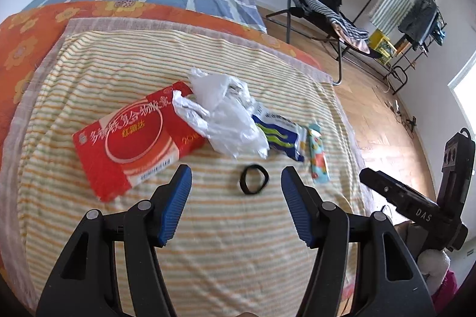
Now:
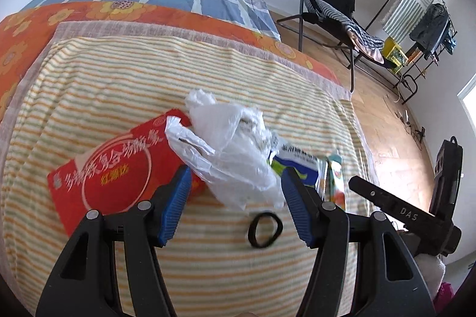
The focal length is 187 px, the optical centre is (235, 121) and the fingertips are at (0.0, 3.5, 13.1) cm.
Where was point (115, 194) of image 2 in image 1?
[134, 143]
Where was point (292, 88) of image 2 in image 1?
[275, 71]
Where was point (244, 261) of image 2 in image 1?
[238, 206]
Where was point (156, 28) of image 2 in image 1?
[158, 23]
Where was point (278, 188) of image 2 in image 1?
[261, 141]
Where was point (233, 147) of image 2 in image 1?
[224, 105]
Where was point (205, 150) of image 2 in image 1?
[203, 112]
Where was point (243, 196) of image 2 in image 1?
[235, 146]
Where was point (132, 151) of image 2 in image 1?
[148, 111]
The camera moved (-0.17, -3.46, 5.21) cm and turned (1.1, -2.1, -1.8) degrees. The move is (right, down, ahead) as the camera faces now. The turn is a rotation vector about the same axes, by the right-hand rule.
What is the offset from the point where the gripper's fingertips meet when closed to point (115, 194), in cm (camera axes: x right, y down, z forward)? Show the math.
Same point in image 1: (134, 143)
Lens distortion: too large to triangulate
Estimated depth ≈ 11.4 cm
Right of the camera ≈ -9.2 cm
Down from the camera ≈ 5.6 cm
From the fingertips = (right, down, depth) − fingertips = (-9.2, 5.6, 11.4) − (0.0, 3.5, 13.1) = (-9.2, 2.1, -1.7) cm
Is that point where the fingertips would close? no
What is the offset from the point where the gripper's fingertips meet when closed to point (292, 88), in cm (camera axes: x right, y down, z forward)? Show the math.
Same point in image 1: (275, 71)
Lens distortion: too large to triangulate
Estimated depth ≈ 31.0 cm
Right of the camera ≈ 9.9 cm
Down from the camera ≈ -5.8 cm
From the fingertips = (right, down, depth) − fingertips = (9.9, -5.8, 31.0) − (0.0, 3.5, 13.1) = (9.9, -9.3, 17.9) cm
Is that point where the fingertips would close? no
